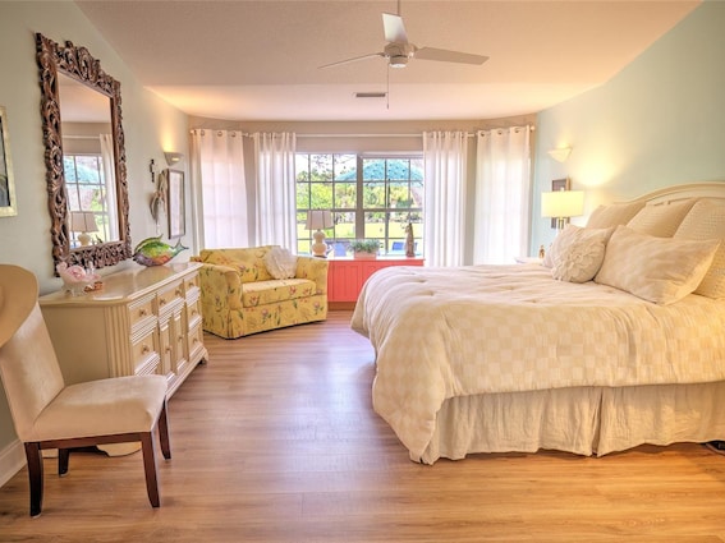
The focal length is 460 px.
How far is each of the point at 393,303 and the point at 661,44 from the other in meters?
2.97

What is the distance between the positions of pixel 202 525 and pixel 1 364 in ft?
3.43

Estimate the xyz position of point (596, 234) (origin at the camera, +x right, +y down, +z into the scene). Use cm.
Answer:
(160, -25, 320)

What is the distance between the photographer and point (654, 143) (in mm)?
3662

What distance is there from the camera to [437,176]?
6.07 m

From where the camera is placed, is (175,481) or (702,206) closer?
(175,481)

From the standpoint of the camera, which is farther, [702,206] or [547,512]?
[702,206]

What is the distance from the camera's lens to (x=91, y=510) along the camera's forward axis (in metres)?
1.99

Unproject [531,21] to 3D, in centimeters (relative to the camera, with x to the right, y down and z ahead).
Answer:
(123, -183, 340)

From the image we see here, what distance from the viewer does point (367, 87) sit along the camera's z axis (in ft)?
14.7

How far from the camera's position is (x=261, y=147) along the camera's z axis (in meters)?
5.90

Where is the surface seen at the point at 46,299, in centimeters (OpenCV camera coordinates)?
(-163, 15, 233)

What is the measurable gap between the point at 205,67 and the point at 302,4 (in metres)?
1.21

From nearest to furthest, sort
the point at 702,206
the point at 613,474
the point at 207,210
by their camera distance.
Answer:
the point at 613,474, the point at 702,206, the point at 207,210

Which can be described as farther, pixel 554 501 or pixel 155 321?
pixel 155 321

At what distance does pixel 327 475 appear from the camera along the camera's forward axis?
2255mm

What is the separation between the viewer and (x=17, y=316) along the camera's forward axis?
1781mm

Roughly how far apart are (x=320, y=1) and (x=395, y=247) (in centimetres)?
378

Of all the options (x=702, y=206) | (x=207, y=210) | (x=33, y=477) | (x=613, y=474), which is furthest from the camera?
(x=207, y=210)

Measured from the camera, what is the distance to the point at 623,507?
2.06 metres

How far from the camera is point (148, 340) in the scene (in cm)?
274

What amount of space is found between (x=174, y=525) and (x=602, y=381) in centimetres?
207

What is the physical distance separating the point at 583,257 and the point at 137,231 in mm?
3544
